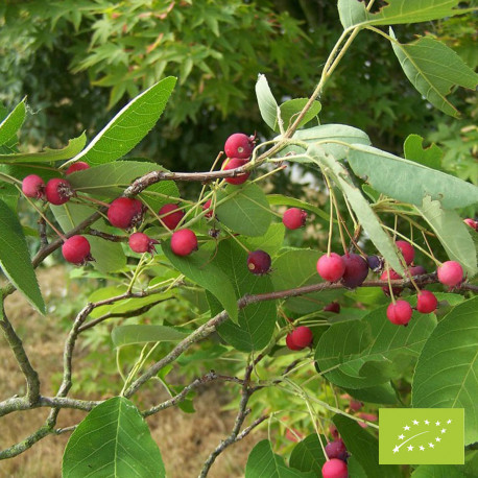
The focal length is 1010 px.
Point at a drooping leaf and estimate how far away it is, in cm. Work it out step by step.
Location: (128, 124)
Edges: (89, 163), (175, 79)
Apparent size = sqrt((175 - 89)**2 + (163 - 79)**2) = 120 px
True size ~ 4.0 cm
Distance from the camera = focal length * true size / apparent size = 1010 * 4.0 / 120 = 33.7 cm
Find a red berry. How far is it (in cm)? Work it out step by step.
Location: (125, 212)
Edges: (108, 216), (142, 209)
Apparent size = sqrt((142 - 108)**2 + (216 - 209)**2) = 35 px
True size ~ 1.1 cm
Distance from the camera = focal length * true size / apparent size = 1010 * 1.1 / 35 = 31.7 cm
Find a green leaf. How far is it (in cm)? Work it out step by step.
Location: (359, 207)
Edges: (315, 146), (403, 272)
Apparent size = sqrt((403 - 315)**2 + (272 - 146)**2) = 154 px
True size ~ 4.4 cm
Distance from the camera = focal length * true size / apparent size = 1010 * 4.4 / 154 = 28.9 cm
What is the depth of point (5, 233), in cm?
32.6
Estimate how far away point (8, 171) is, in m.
0.34
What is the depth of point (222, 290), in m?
0.34
